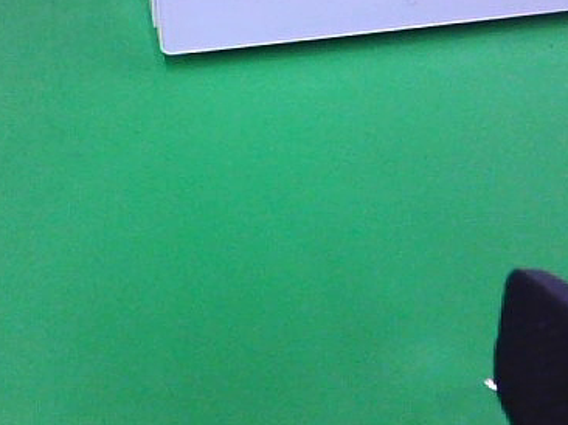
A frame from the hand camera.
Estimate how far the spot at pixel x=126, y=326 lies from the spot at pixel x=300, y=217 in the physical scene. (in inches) The distance is about 4.8 in.
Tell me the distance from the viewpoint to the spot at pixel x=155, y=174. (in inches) Somewhere near 19.0 in.
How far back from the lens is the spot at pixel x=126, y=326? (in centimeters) Maybe 41.5 cm.
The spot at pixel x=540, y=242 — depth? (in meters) 0.465 m, roughly.
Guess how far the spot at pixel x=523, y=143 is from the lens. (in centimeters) Depth: 51.4 cm.
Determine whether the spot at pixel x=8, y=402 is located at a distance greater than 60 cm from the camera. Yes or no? no
